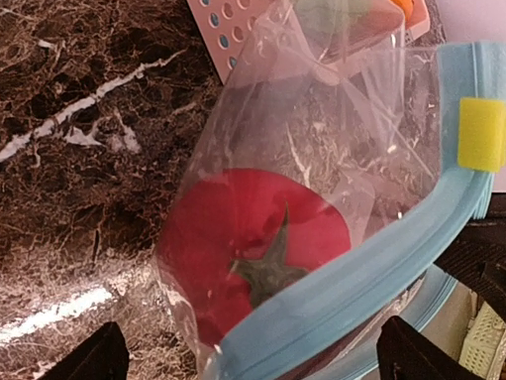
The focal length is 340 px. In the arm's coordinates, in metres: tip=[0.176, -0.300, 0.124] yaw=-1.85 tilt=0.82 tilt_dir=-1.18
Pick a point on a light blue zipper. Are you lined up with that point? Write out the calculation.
Light blue zipper: pixel (341, 294)
Spot straight below the gripper: (126, 265)
Error right in the image ~ -0.008 m (measured in the arm's xy plane; from this camera angle, the point appears right of the landing spot)
Error up in the image ~ 0.027 m (measured in the arm's xy plane; from this camera angle, the point appears below the landing spot)
Image right, in the arm's axes = (cos(yaw), sin(yaw)) = (cos(-1.85), sin(-1.85)) = (-0.276, -0.961)
Image up, in the arm's axes = (-sin(yaw), cos(yaw)) = (0.961, -0.276)
Move = error right * image right + error up * image up = -0.008 * (-0.276, -0.961) + 0.027 * (0.961, -0.276) = (0.028, 0.000) m
Target = tip + move = (0.176, -0.300) + (0.028, 0.000) = (0.204, -0.300) m
Distance to move = sqrt(0.028**2 + 0.000**2) = 0.028 m
Lined up (within 0.02 m)? 0.028 >= 0.02, so no
